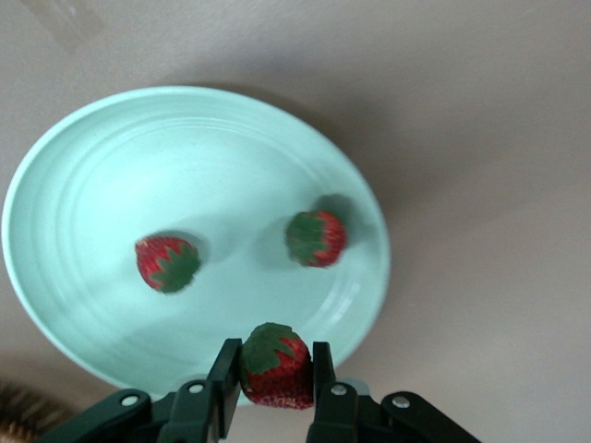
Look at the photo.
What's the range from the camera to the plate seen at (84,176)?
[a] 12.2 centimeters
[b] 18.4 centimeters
b
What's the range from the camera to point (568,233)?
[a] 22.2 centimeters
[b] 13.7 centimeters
a
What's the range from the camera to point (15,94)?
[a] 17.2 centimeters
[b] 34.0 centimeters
a
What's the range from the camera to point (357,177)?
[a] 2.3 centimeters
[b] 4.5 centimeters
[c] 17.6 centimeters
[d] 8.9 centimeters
c
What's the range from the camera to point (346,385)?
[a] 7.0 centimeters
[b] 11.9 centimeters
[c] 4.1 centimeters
b
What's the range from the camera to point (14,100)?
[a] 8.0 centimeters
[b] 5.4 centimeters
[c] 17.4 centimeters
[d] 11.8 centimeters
c
